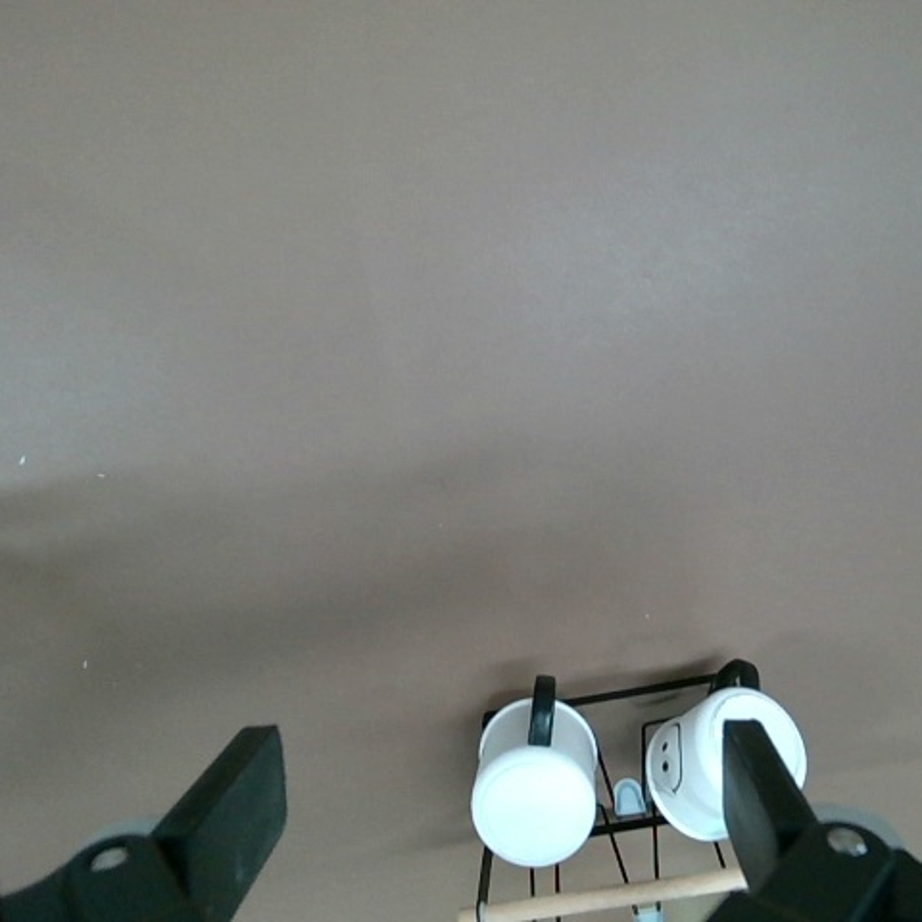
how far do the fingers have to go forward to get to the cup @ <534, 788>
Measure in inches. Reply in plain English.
Projected onto the approach axis, the distance from the fingertips to the cup @ <534, 788> comes to 13.1 inches.
